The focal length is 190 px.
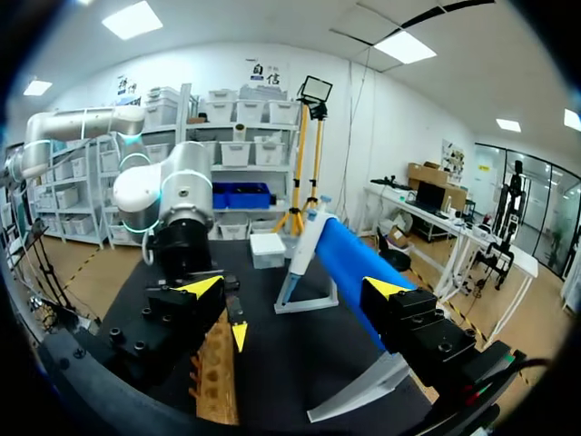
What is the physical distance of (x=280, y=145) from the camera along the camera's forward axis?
174.8 cm

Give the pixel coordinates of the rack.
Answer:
(216, 372)

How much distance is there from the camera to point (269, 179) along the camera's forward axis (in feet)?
7.869

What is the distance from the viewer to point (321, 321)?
1.323 feet

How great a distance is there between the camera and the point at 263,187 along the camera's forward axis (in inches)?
86.33

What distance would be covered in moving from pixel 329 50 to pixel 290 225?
2.422m

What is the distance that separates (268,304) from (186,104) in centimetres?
184.3

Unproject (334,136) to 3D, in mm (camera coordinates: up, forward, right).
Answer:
(1012, 2407, 542)

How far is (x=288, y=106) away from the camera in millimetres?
1657

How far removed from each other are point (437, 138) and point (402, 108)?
45.83 inches

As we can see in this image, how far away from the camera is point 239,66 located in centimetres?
181.2

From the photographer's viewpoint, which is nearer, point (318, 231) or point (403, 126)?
point (318, 231)

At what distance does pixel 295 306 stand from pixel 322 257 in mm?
216

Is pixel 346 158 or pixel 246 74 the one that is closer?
pixel 246 74

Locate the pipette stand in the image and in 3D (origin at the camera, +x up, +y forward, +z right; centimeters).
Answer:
(304, 267), at (-9.7, 32.6, 1.8)

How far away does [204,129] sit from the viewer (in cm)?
189.4

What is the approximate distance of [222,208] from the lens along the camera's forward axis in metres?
1.792

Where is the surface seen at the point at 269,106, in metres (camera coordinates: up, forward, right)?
(1.074, 1.741, -0.256)

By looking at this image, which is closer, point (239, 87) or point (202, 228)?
point (202, 228)
